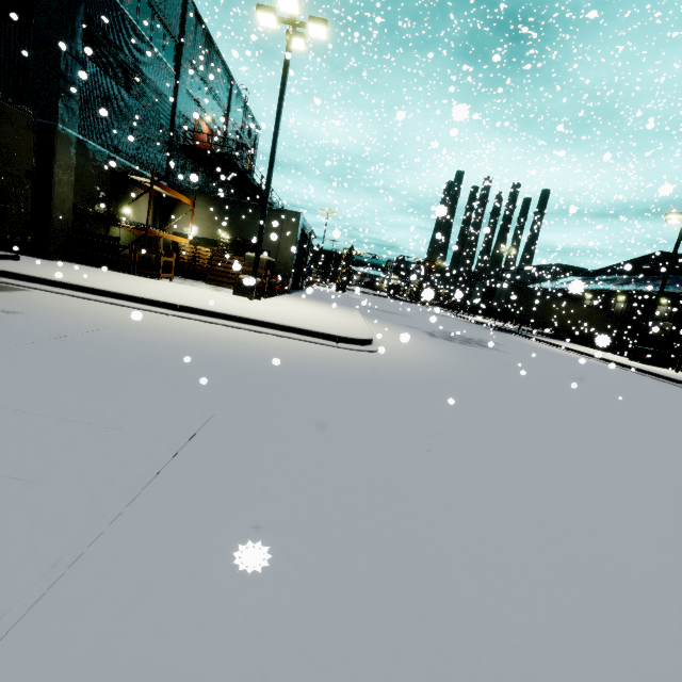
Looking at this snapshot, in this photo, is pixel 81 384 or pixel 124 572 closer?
pixel 124 572

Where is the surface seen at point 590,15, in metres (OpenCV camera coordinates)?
(4.63, -6.03, 6.32)

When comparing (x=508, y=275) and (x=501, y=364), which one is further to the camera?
(x=508, y=275)

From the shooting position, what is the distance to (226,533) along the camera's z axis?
2.14m

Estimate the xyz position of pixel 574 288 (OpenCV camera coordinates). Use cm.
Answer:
(284, -64, 414)

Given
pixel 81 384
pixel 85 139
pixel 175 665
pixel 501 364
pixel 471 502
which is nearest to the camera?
pixel 175 665

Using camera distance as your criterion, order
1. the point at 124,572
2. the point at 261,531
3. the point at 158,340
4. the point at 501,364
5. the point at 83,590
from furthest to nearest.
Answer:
the point at 501,364, the point at 158,340, the point at 261,531, the point at 124,572, the point at 83,590

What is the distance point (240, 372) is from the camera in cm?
533

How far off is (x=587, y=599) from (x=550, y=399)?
6.48m

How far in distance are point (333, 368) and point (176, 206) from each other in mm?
19087

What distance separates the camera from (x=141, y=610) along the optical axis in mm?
1604

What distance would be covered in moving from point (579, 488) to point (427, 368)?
4935 mm

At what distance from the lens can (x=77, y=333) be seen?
18.6 ft

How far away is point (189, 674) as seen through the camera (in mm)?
1392

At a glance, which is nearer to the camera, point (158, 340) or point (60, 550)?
point (60, 550)

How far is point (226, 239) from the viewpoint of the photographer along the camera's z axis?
18.8m

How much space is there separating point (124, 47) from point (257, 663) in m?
21.8

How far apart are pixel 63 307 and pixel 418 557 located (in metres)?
8.39

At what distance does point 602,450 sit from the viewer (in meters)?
5.08

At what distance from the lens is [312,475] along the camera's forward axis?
2941mm

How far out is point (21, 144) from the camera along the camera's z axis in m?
7.40

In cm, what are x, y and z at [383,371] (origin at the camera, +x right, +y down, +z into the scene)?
(90, 65, 728)

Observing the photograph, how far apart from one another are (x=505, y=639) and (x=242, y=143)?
3742 cm
